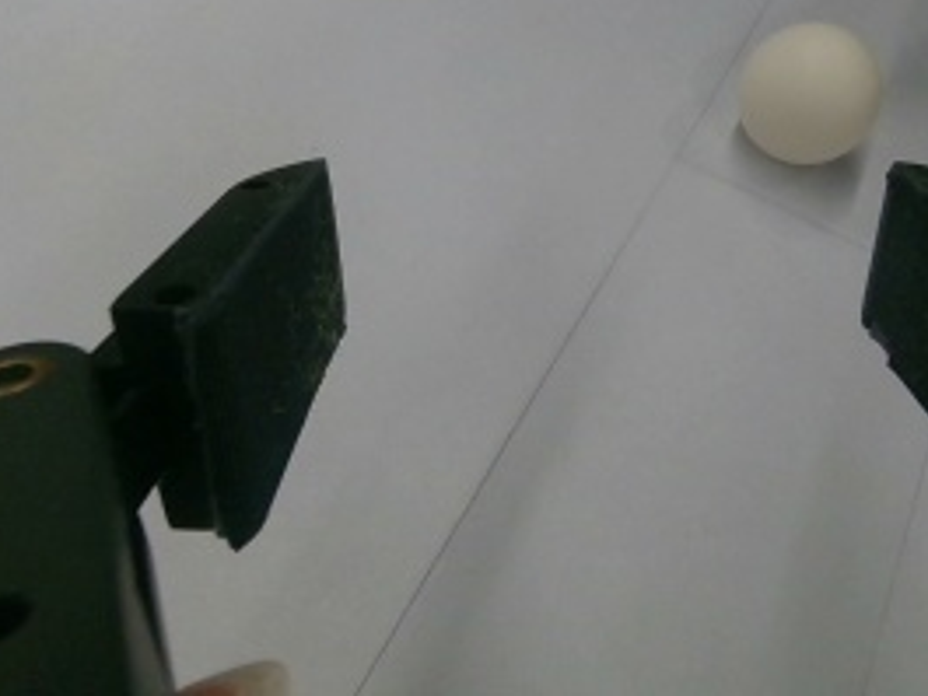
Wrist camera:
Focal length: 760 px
Question: Looking at the ball, how wide is it? Tell me briefly.
Answer: 39 mm wide.

